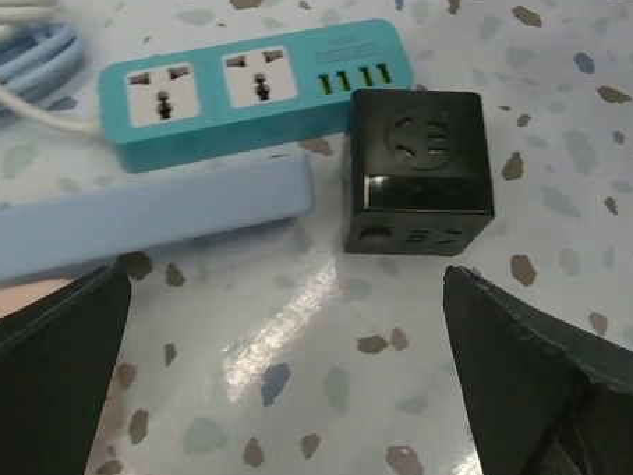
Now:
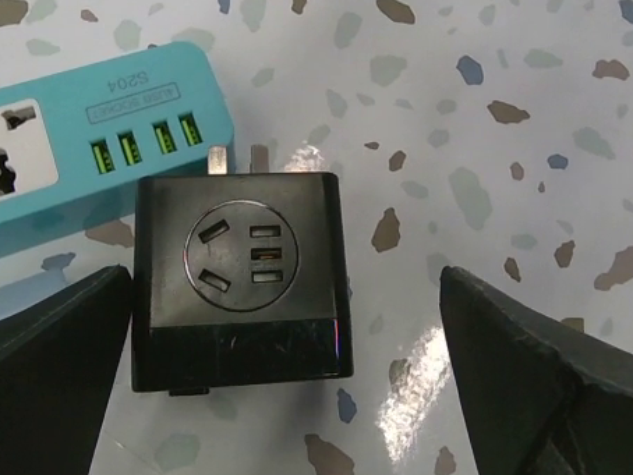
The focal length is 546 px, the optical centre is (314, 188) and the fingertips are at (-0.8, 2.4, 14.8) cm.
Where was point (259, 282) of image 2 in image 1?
[433, 154]
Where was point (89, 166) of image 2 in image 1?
[317, 89]
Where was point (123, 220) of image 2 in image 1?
[323, 138]
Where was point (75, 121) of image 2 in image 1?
[309, 61]
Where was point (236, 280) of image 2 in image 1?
[418, 152]
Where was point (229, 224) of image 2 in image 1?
[412, 120]
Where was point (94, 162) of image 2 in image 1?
[320, 87]
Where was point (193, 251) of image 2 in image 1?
[390, 133]
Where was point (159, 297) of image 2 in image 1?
[370, 157]
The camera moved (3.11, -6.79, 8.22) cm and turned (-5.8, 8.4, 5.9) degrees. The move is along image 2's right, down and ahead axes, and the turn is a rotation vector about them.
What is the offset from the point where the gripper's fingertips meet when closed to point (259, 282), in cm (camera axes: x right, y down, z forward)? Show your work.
In image 1: (433, 154)
Lens distortion: small
Corrected for the turn = (433, 154) rotated by (5.8, -8.4, -5.9) degrees = (345, 91)
Parallax in y = 91 - 282 = -191 px
Pixels from centre = 91 - 188 = -97 px
Depth = (focal length * move down - pixels from centre * move ahead) / parallax = (546 * (-6.79) - (-97) * 8.22) / (-191) = (-3707.34 - (-797.34)) / (-191) = -2910 / (-191) = 15.2 cm
Right of the camera = (x - centre x) * depth / focal length = (259 - 314) * 15.2 / 546 = -1.5 cm
Down from the camera = (y - centre y) * depth / focal length = (282 - 188) * 15.2 / 546 = 2.6 cm
Offset = (right, down, depth) - fingertips = (-1.5, 2.6, 15.2) - (-0.8, 2.4, 14.8) = (-0.7, 0.2, 0.4) cm
Between the fingers? yes
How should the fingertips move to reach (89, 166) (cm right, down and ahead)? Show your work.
In image 1: (317, 89)
Lens distortion: small
Corrected for the turn = (317, 89) rotated by (5.8, -8.4, -5.9) degrees = (222, 34)
Parallax in x = 222 - 89 = 133 px
Pixels from centre = 222 - 314 = -92 px
Depth = (focal length * move right - pixels from centre * move ahead) / parallax = (546 * 3.11 - (-92) * 8.22) / 133 = (1698.06 - (-756.24)) / 133 = 2454.3 / 133 = 18.5 cm
Right of the camera = (x - centre x) * depth / focal length = (89 - 314) * 18.5 / 546 = -7.6 cm
Down from the camera = (y - centre y) * depth / focal length = (166 - 188) * 18.5 / 546 = -0.7 cm
Offset = (right, down, depth) - fingertips = (-7.6, -0.7, 18.5) - (-0.8, 2.4, 14.8) = (-6.8, -3.1, 3.7) cm
Between the fingers? no
